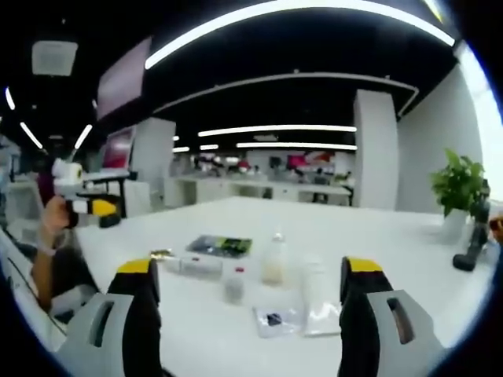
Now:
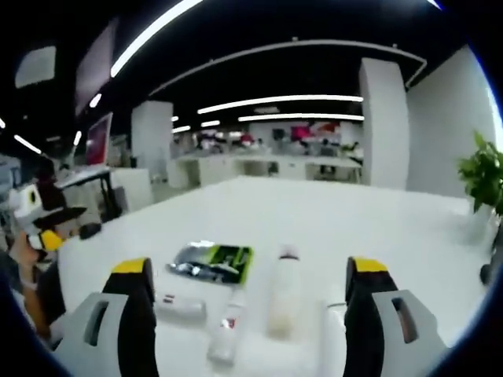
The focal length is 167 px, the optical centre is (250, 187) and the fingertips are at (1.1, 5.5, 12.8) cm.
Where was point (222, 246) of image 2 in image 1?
[228, 238]
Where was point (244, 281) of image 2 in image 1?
[246, 257]
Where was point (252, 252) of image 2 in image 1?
[253, 242]
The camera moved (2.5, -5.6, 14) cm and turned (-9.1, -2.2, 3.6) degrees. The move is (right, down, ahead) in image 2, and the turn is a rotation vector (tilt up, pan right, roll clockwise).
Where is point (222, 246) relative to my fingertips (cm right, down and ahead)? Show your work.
Same point in image 1: (228, 238)
Lens distortion: small
Without the rotation = (228, 238) rotated by (9.1, 2.2, -3.6) degrees = (237, 211)
Parallax in y = 211 - 246 = -35 px
Pixels from centre = 211 - 187 = 24 px
Depth = (focal length · move down - pixels from centre · move ahead) / parallax = (167 · (-5.6) - 24 · 14) / (-35) = (-935.2 - 336) / (-35) = -1271.2 / (-35) = 36.3 cm
Right of the camera ≈ -6.4 cm
Down from the camera ≈ 13.5 cm
From the fingertips = (right, down, depth) - fingertips = (-6.4, 13.5, 36.3) - (1.1, 5.5, 12.8) = (-7.5, 8.0, 23.5) cm
If I closed now, would that point be between the fingertips? no
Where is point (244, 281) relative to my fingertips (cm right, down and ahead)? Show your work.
Same point in image 1: (246, 257)
Lens distortion: too large to triangulate
Estimated depth ≈ 24.8 cm
Right of the camera ≈ -1.0 cm
Down from the camera ≈ 15.7 cm
From the fingertips = (right, down, depth) - fingertips = (-1.0, 15.7, 24.8) - (1.1, 5.5, 12.8) = (-2.1, 10.2, 12.0) cm
If I closed now, would that point be between the fingertips? no
